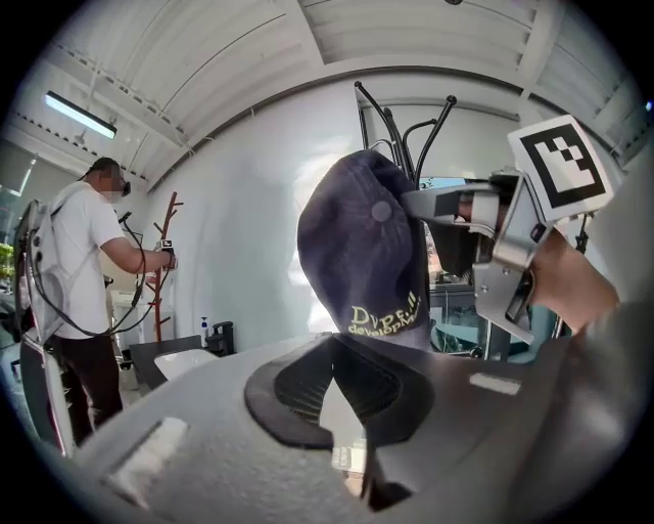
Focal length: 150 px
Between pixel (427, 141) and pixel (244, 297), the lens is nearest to pixel (427, 141).
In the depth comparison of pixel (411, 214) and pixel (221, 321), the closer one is pixel (411, 214).
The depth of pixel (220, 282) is 0.784 m.
